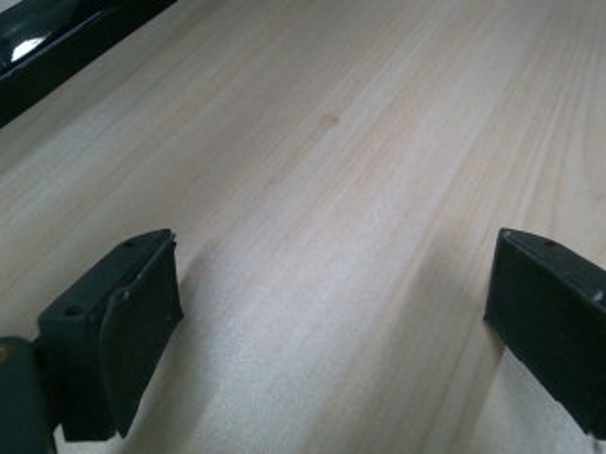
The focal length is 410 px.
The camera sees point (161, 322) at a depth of 8.2cm.
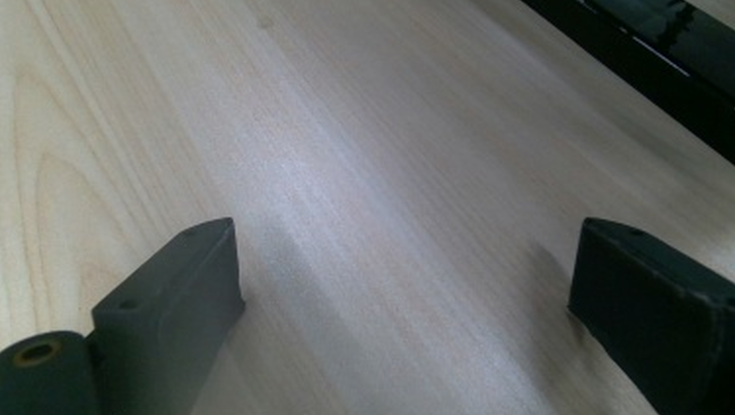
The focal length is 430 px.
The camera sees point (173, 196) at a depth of 11.8cm.
